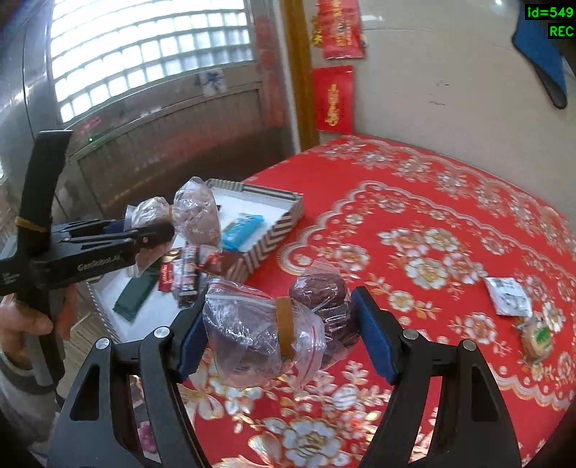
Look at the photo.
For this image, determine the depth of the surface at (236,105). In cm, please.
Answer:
60.4 cm
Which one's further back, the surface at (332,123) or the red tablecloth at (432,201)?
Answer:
the surface at (332,123)
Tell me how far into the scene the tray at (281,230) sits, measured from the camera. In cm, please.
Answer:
30.6 cm
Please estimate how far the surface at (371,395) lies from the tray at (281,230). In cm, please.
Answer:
23.2 cm
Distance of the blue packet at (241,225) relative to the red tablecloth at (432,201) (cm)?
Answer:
34.2 cm
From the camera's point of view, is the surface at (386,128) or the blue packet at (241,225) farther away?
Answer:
the surface at (386,128)
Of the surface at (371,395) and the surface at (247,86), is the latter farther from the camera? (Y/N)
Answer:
Y
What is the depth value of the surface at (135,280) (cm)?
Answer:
28.0 cm
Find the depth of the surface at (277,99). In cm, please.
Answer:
69.2 cm
